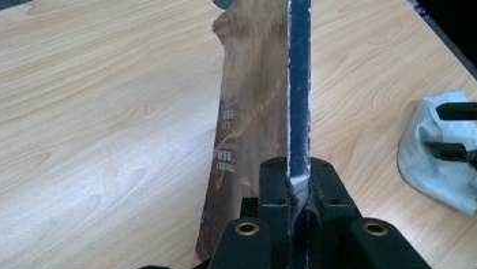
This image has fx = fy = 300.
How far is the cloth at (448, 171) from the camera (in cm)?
37.0
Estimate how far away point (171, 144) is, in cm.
31.7
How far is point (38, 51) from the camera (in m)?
0.318
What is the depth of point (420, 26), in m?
0.444
